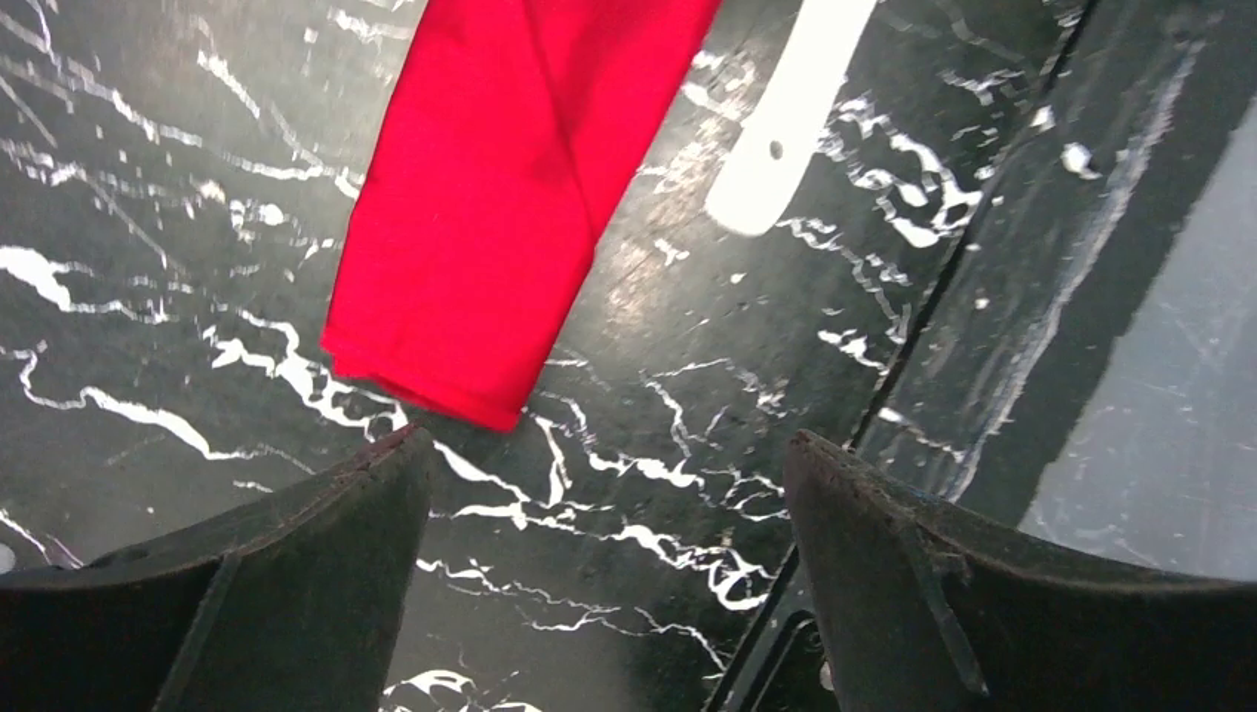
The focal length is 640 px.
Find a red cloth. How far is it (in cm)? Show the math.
Position in the image: (538, 82)
Endpoints: (386, 120), (606, 223)
Apparent size = √((606 − 386)² + (223 − 120)²) = 243 px
Real size ≈ 9.3 cm
Depth = focal length × real size ÷ apparent size = 640 × 9.3 ÷ 243 = 24.5 cm
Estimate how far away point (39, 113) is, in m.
0.23
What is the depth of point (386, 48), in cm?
24.7
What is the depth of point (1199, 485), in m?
0.40
